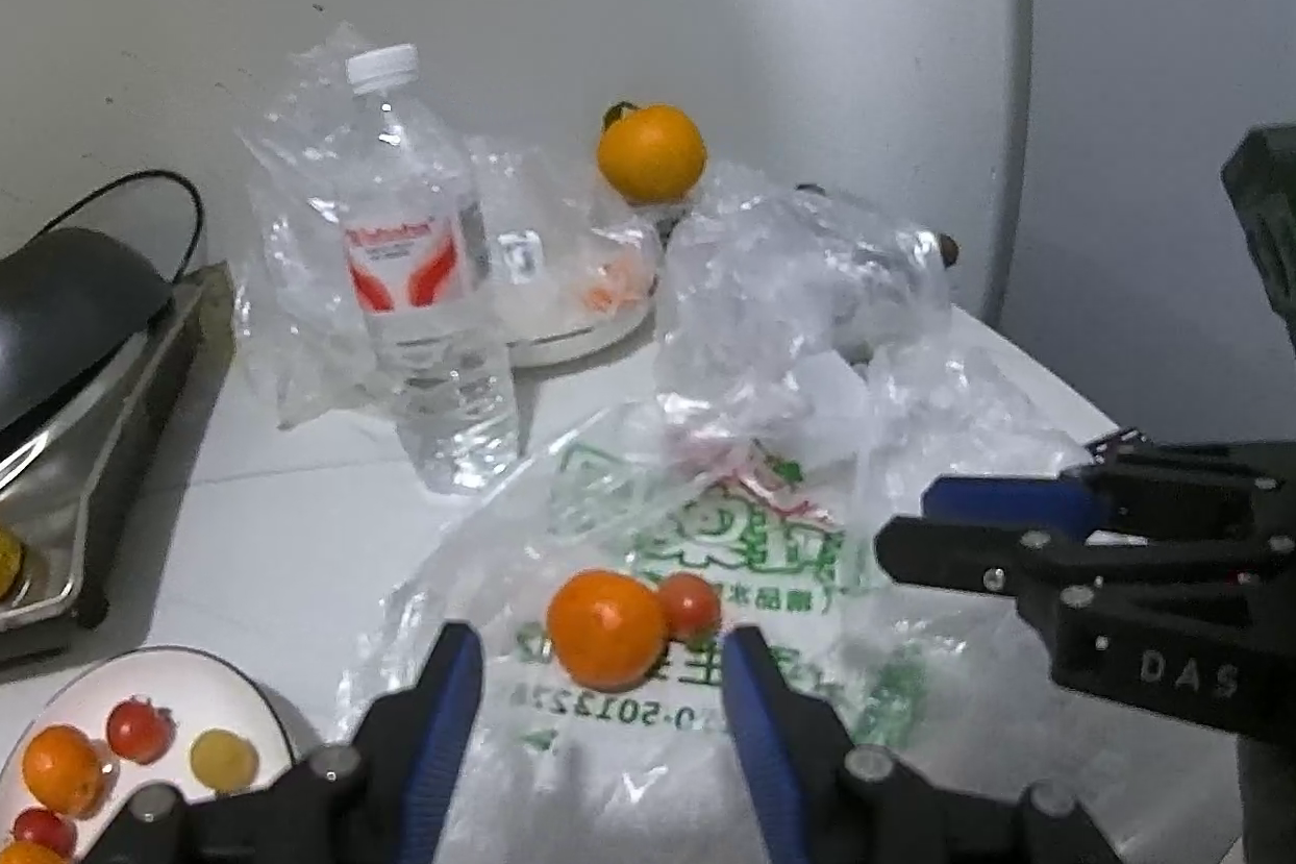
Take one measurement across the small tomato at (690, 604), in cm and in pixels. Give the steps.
Physical size ~ 2.8 cm
Edge pixels: (680, 571), (702, 639)
Apparent size = sqrt((702 - 680)**2 + (639 - 571)**2) = 71 px
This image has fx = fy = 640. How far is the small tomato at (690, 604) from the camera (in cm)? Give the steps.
Depth = focal length * physical size / apparent size = 640 * 2.8 / 71 = 25.2 cm
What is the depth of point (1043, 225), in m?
0.472
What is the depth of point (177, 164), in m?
0.464
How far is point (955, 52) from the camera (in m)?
0.572
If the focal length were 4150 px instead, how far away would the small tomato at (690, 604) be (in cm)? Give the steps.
Depth = focal length * physical size / apparent size = 4150 * 2.8 / 71 = 163.7 cm
